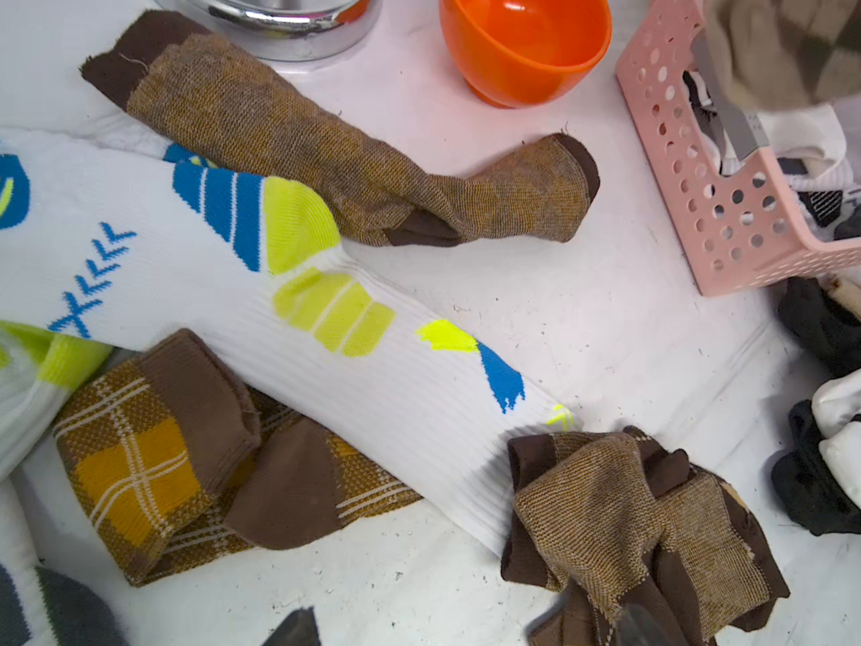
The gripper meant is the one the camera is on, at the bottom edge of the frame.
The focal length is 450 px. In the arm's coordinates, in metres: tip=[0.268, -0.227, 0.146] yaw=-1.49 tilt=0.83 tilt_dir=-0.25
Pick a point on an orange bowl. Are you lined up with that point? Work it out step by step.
Orange bowl: at (525, 19)
Going straight down, the gripper lands at: (359, 570)
Gap right in the picture ≈ 0.090 m
Gap up in the picture ≈ 0.326 m
Picture right, in the arm's axes = (cos(yaw), sin(yaw)) = (cos(-1.49), sin(-1.49)) = (0.081, -0.997)
Picture up, in the arm's axes = (-sin(yaw), cos(yaw)) = (0.997, 0.081)
Move = gap right × picture right + gap up × picture up = 0.090 × (0.081, -0.997) + 0.326 × (0.997, 0.081) = (0.332, -0.063) m
Target = tip + move = (0.268, -0.227) + (0.332, -0.063) = (0.600, -0.290) m
Distance to move = √(0.332² + (-0.063)²) = 0.338 m
Lined up (within 0.02 m)? 0.338 ≥ 0.02, so no
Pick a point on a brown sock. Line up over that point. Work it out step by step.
Brown sock: at (176, 72)
Going straight down, the gripper lands at: (359, 570)
Gap right in the picture ≈ -0.099 m
Gap up in the picture ≈ 0.202 m
Picture right, in the arm's axes = (cos(yaw), sin(yaw)) = (cos(-1.49), sin(-1.49)) = (0.081, -0.997)
Picture up, in the arm's axes = (-sin(yaw), cos(yaw)) = (0.997, 0.081)
Move = gap right × picture right + gap up × picture up = -0.099 × (0.081, -0.997) + 0.202 × (0.997, 0.081) = (0.193, 0.115) m
Target = tip + move = (0.268, -0.227) + (0.193, 0.115) = (0.461, -0.112) m
Distance to move = √(0.193² + 0.115²) = 0.225 m
Lined up to begin with (within 0.02 m)? 0.225 ≥ 0.02, so no
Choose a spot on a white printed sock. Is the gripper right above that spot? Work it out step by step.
White printed sock: at (42, 229)
Going straight down, the gripper lands at: (359, 570)
Gap right in the picture ≈ -0.138 m
Gap up in the picture ≈ 0.127 m
Picture right, in the arm's axes = (cos(yaw), sin(yaw)) = (cos(-1.49), sin(-1.49)) = (0.081, -0.997)
Picture up, in the arm's axes = (-sin(yaw), cos(yaw)) = (0.997, 0.081)
Move = gap right × picture right + gap up × picture up = -0.138 × (0.081, -0.997) + 0.127 × (0.997, 0.081) = (0.115, 0.148) m
Target = tip + move = (0.268, -0.227) + (0.115, 0.148) = (0.383, -0.079) m
Distance to move = √(0.115² + 0.148²) = 0.187 m
Lined up (within 0.02 m)? 0.187 ≥ 0.02, so no
